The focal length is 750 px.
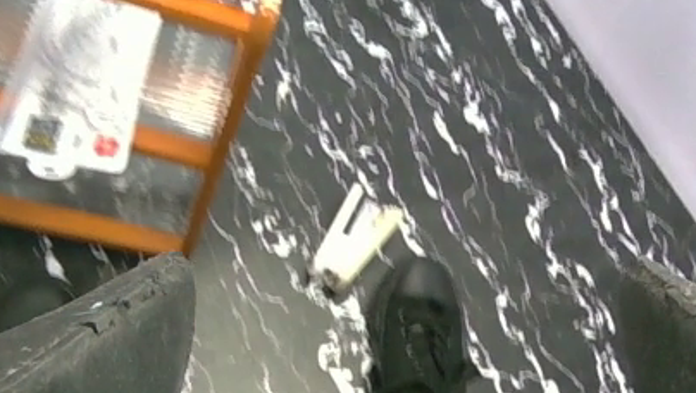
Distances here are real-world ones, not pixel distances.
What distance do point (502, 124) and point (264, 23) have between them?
51.9 centimetres

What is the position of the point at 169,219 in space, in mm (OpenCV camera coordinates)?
(-145, 19, 630)

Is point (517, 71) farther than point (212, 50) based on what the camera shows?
Yes

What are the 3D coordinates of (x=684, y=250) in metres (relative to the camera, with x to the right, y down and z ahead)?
(0.408, 0.066, 0.867)

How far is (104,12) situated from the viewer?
55.6 cm

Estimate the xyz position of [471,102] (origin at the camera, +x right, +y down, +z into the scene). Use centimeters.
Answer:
(14.8, -11.2, 87.9)

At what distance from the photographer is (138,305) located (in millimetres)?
121

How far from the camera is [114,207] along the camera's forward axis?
2.054 ft

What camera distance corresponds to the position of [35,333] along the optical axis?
103mm

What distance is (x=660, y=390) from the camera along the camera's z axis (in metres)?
0.12

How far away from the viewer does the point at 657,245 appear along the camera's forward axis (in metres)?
0.86

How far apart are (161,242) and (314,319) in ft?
0.49

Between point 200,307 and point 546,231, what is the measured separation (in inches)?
15.24

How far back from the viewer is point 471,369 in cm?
69.0

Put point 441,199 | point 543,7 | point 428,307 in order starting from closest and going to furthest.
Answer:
point 428,307, point 441,199, point 543,7

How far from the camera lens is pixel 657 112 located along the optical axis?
0.95m

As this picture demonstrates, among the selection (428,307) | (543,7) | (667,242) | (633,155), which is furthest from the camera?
(543,7)

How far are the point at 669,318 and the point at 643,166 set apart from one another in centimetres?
87.4

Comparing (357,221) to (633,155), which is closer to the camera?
(357,221)

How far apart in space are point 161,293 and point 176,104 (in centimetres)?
42.2

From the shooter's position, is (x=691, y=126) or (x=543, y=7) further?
(x=543, y=7)

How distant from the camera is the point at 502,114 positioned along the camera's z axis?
0.89m

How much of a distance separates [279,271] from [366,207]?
0.350 feet
